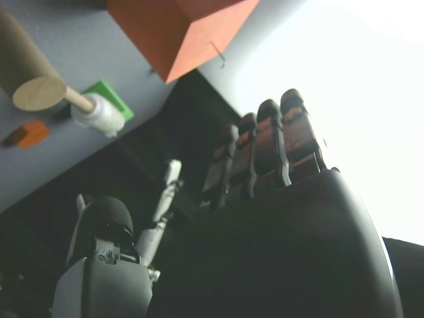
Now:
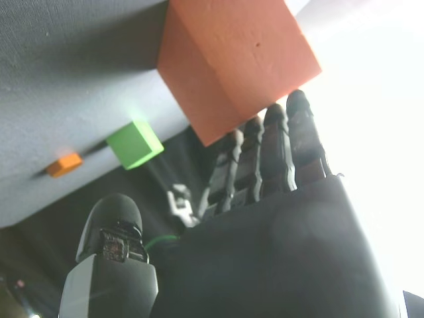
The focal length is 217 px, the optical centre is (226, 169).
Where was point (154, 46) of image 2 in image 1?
out of view
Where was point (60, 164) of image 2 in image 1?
[25, 132]
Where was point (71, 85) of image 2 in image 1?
[20, 15]
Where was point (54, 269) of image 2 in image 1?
[39, 264]
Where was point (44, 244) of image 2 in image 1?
[24, 239]
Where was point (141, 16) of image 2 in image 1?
out of view
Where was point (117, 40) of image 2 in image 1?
out of view
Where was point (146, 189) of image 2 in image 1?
[125, 175]
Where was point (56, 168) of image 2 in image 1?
[21, 136]
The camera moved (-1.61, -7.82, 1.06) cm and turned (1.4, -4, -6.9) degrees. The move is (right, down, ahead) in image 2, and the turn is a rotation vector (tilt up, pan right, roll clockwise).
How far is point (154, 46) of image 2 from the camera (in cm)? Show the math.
Match in image 1: out of view, so can't triangulate
Estimated depth ≈ 21.4 cm
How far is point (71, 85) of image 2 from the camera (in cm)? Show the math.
Match in image 1: (20, 15)
Lens distortion: too large to triangulate
Estimated depth ≈ 18.9 cm
